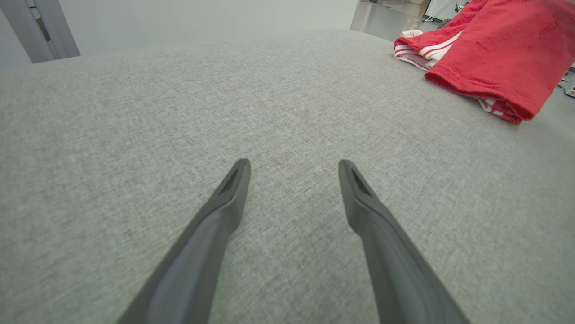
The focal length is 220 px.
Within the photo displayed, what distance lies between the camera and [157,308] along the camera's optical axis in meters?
0.05

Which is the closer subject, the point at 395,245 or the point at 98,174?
the point at 395,245

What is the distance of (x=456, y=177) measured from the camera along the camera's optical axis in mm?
147

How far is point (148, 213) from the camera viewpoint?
92mm

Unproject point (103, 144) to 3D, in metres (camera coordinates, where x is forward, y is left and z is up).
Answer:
(0.114, 0.100, 0.005)

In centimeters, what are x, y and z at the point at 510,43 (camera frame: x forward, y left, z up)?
(24.1, -26.1, 13.0)

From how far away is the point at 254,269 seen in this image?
84 mm

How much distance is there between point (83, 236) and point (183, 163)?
1.95 inches

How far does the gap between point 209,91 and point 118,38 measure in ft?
1.47

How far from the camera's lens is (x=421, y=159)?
156 mm

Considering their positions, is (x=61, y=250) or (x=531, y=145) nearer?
(x=61, y=250)

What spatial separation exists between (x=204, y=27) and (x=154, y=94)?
500 millimetres

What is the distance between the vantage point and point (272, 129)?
0.486ft

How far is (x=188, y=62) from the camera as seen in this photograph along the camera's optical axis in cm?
20.7

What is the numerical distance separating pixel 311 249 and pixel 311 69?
7.79 inches

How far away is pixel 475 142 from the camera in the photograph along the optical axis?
18.6 centimetres

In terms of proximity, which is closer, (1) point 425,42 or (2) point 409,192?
(2) point 409,192

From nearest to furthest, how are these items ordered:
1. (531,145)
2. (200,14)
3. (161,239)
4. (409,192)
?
(161,239) < (409,192) < (531,145) < (200,14)

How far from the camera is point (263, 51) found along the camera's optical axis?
260 mm

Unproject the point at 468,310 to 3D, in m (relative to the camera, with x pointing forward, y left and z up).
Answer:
(0.089, -0.078, -0.068)

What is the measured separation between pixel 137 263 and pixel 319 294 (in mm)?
69

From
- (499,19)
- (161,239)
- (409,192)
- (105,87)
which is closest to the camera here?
(161,239)

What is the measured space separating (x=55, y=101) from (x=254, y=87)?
0.14 m
